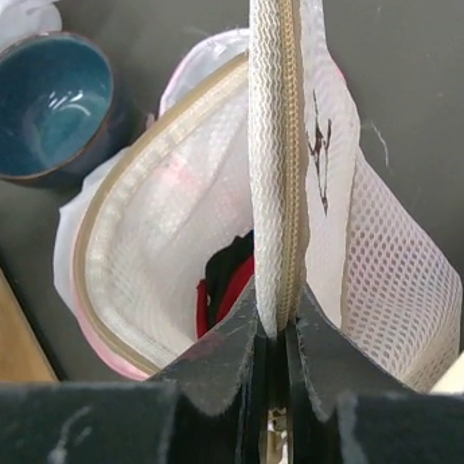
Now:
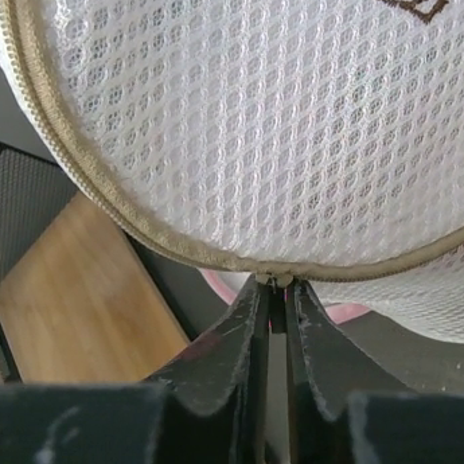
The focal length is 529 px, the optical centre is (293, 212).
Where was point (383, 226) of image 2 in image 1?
hidden
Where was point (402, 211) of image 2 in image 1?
hidden
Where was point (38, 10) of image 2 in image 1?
[79, 265]
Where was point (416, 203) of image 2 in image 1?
hidden
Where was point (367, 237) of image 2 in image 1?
hidden
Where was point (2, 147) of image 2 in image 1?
out of view
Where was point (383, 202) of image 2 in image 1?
hidden
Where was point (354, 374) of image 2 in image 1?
on the gripper
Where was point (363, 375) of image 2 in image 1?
on the gripper
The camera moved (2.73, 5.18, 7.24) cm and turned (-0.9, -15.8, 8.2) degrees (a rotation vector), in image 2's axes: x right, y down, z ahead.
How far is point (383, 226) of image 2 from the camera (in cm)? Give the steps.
Same point in image 1: hidden, so can't triangulate
Estimated depth ≈ 13.2 cm
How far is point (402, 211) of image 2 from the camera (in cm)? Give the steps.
Same point in image 1: hidden, so can't triangulate
Estimated depth ≈ 13.3 cm
